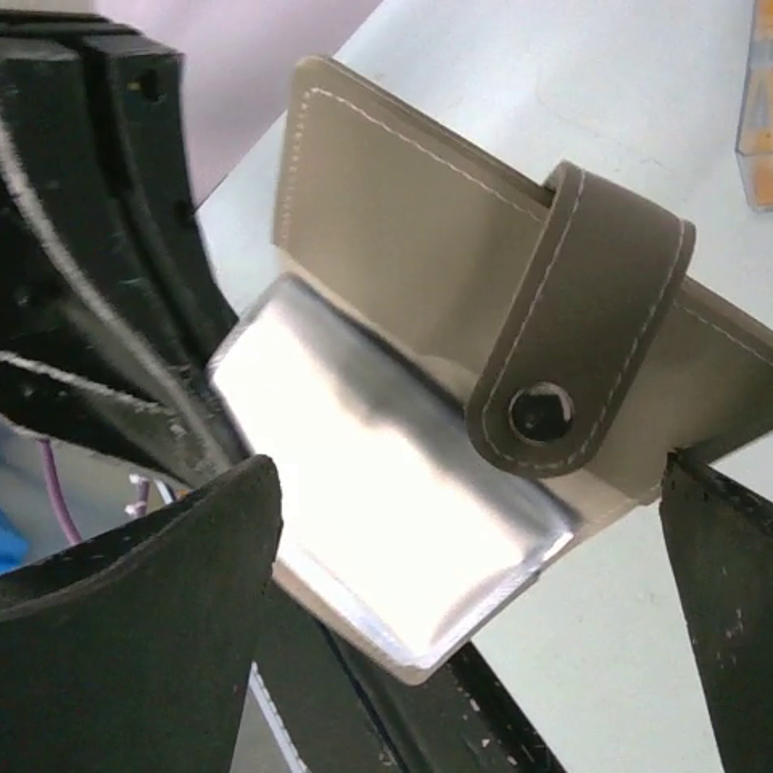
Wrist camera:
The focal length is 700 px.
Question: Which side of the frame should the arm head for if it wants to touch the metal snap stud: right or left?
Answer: right

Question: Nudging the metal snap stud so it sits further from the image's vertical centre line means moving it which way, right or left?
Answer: right

